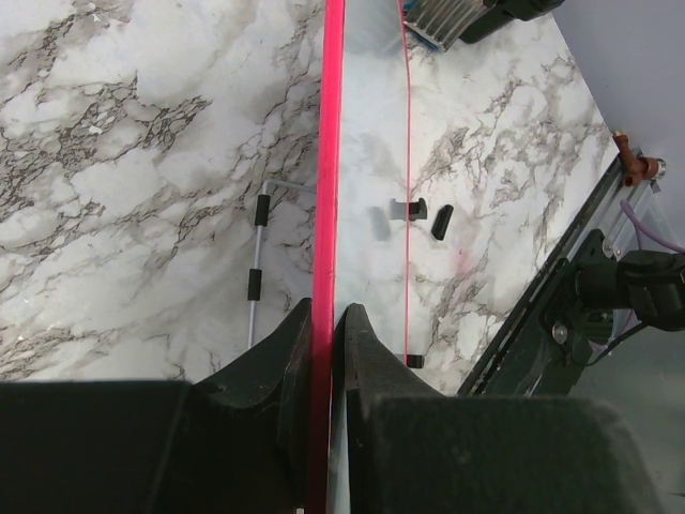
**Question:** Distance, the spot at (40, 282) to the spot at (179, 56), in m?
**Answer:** 0.203 m.

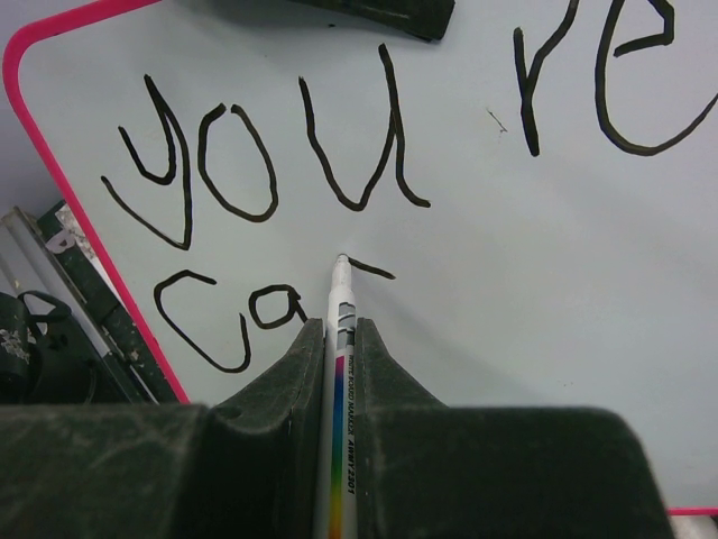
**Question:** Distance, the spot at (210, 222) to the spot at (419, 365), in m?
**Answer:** 0.115 m.

